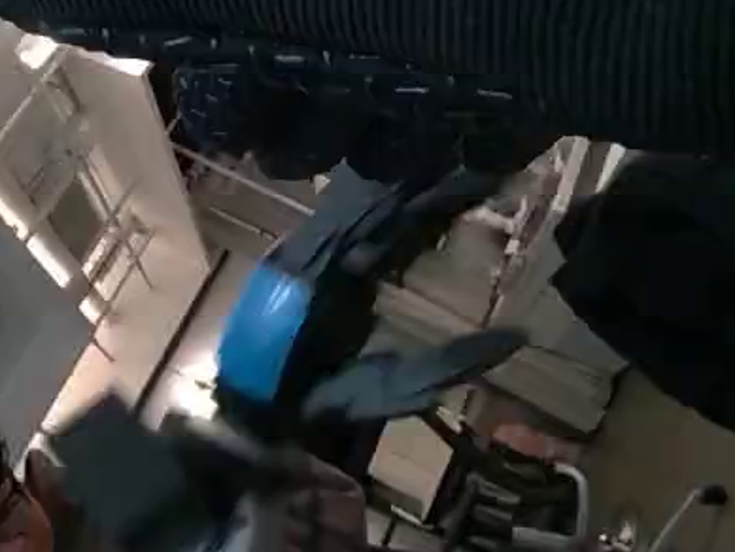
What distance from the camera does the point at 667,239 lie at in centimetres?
130.2

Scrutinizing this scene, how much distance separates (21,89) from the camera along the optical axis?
9.927 feet

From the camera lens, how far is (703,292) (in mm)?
1333

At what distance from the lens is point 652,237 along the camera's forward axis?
131.9cm

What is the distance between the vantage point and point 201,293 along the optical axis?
15.910ft

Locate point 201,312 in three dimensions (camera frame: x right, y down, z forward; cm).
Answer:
(-107.0, 23.5, 480.8)

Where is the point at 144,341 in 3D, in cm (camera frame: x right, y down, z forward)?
(-140.4, 40.9, 468.3)

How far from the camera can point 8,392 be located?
3.35 m

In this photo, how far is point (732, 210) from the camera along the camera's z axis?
117.0cm

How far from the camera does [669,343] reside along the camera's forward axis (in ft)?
5.03

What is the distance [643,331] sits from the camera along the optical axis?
5.061ft

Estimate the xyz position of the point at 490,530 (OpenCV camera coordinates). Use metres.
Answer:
(0.373, 0.782, 2.406)
